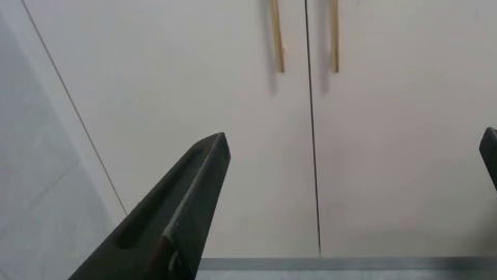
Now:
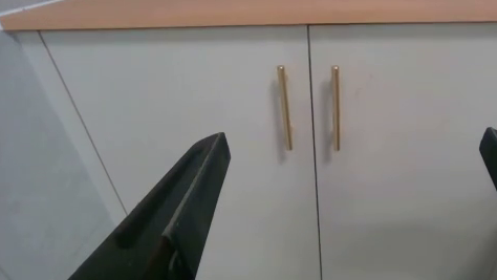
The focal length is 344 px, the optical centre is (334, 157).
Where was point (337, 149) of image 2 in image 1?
[335, 72]
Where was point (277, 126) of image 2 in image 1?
[267, 45]
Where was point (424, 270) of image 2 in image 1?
[432, 228]
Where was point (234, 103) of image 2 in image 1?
[218, 15]
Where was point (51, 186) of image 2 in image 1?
[9, 112]
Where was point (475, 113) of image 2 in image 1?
[492, 29]
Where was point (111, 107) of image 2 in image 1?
[79, 22]
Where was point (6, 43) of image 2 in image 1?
out of view
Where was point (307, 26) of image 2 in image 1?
out of view
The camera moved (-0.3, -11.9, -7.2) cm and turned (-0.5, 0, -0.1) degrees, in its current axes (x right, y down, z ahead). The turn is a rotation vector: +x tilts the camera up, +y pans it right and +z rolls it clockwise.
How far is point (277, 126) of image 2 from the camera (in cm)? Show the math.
Same point in image 1: (267, 45)
Lens distortion: small
Without the rotation = (267, 45) rotated by (0.5, 0, 0.1) degrees = (267, 42)
Shift in y = 42 - 126 = -84 px
Pixels from centre = 42 - 157 = -115 px
Depth = (focal length * move down - pixels from centre * move ahead) / shift = (344 * (-11.9) - (-115) * (-7.2)) / (-84) = (-4093.6 - 828) / (-84) = -4921.6 / (-84) = 58.6 cm
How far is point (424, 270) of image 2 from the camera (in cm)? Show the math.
Same point in image 1: (432, 228)
Lens distortion: small
Without the rotation = (432, 228) rotated by (0.5, 0, 0.1) degrees = (432, 225)
Shift in y = 225 - 270 = -45 px
Pixels from centre = 225 - 157 = 68 px
Depth = (focal length * move down - pixels from centre * move ahead) / shift = (344 * (-11.9) - 68 * (-7.2)) / (-45) = (-4093.6 - (-489.6)) / (-45) = -3604 / (-45) = 80.1 cm
